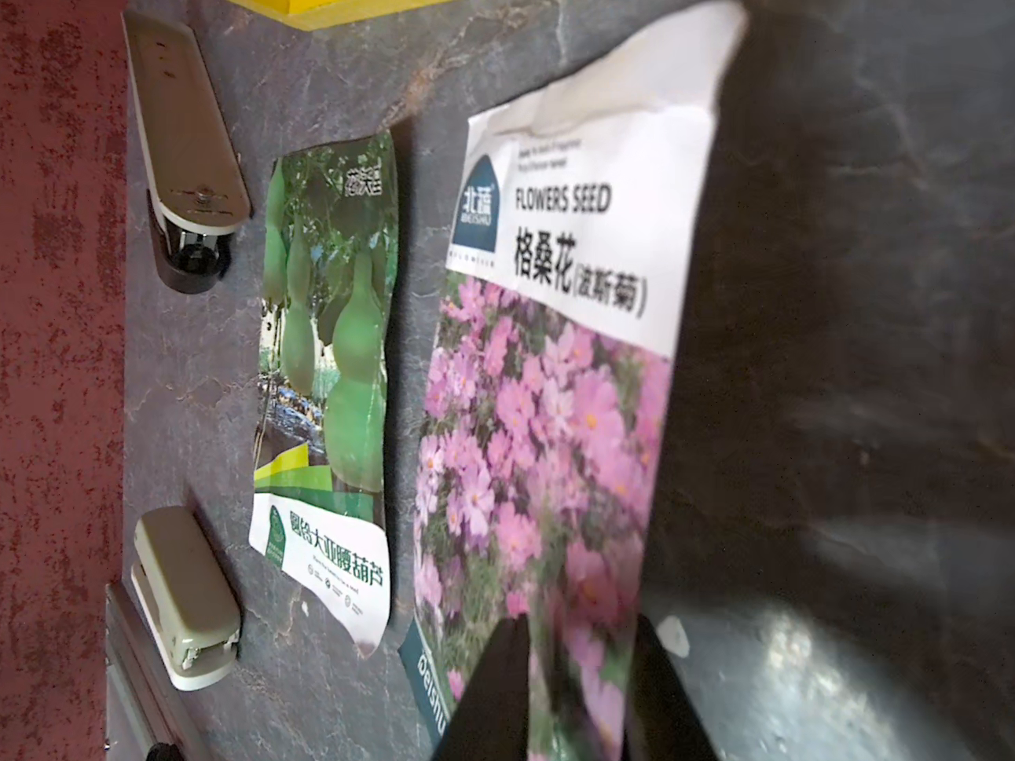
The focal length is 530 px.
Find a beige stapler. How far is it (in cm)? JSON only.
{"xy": [184, 591], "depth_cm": 28.4}
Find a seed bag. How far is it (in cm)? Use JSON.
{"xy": [331, 199], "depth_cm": 20.5}
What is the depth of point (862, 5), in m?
0.093
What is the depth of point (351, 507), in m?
0.202
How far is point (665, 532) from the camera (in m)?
0.121
